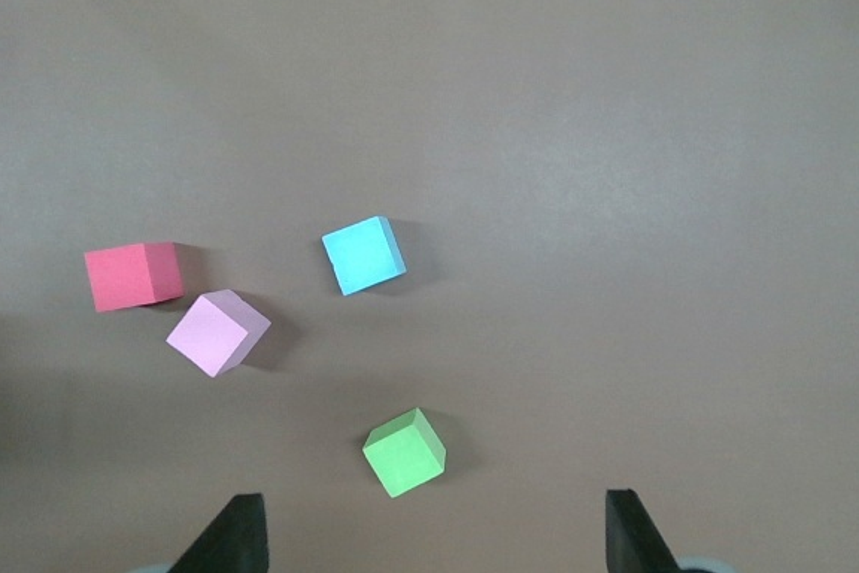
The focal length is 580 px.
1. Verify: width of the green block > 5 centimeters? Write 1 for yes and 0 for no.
1
